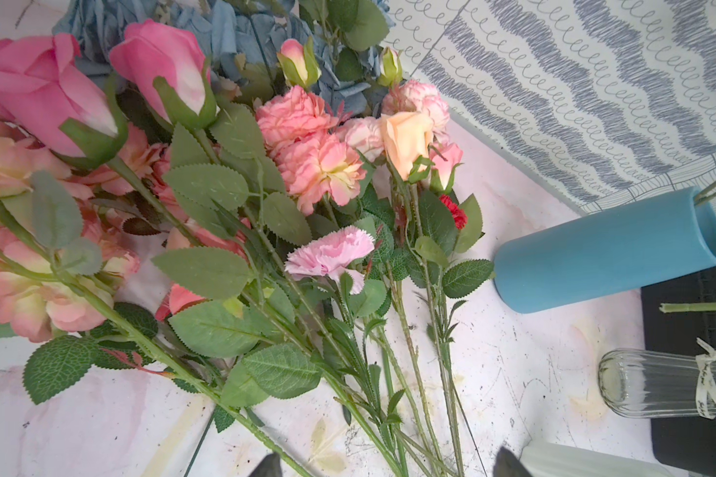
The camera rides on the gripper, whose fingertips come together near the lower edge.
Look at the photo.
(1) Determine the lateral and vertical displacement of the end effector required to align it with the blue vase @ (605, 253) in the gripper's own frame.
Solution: 8.7 in to the right, 1.4 in down
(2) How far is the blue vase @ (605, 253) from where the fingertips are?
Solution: Approx. 13.2 in
